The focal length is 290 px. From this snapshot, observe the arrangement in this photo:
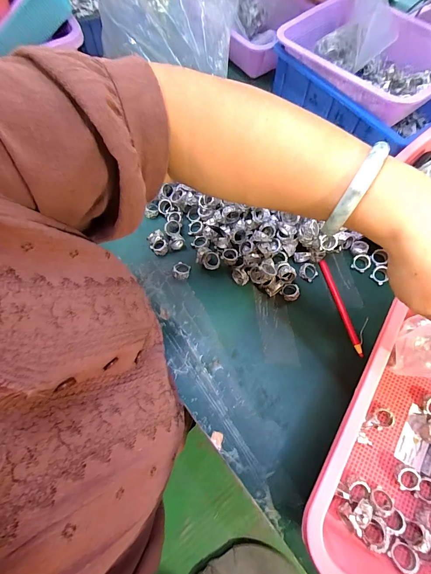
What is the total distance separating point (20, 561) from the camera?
0.132 meters

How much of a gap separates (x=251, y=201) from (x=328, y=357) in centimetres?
25.1

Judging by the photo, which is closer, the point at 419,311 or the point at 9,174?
the point at 9,174

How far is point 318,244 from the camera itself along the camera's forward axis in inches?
15.85

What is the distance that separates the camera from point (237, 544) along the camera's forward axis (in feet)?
2.837

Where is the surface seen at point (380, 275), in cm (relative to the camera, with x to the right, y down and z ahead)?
(23.9, -1.6, 41.9)

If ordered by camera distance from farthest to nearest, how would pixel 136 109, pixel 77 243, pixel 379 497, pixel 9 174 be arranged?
pixel 379 497, pixel 77 243, pixel 136 109, pixel 9 174

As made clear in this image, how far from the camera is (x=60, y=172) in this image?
0.183m

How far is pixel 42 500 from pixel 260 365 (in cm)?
26.8

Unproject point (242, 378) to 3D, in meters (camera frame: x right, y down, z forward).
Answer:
(0.035, 0.117, 0.367)

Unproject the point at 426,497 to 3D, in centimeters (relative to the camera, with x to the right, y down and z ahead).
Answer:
(22.7, 22.6, 31.1)

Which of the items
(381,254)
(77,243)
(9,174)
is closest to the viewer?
(9,174)

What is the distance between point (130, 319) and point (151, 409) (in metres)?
0.075

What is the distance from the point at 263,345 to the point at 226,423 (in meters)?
0.107

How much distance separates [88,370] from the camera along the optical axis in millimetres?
192

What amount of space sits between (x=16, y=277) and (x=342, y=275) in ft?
1.287

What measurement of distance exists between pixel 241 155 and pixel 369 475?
356mm

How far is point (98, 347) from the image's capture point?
8.00 inches

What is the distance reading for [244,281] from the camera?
39.9 centimetres

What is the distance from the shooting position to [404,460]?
32.6cm

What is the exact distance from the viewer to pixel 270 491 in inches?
12.61

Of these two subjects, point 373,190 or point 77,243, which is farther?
point 77,243
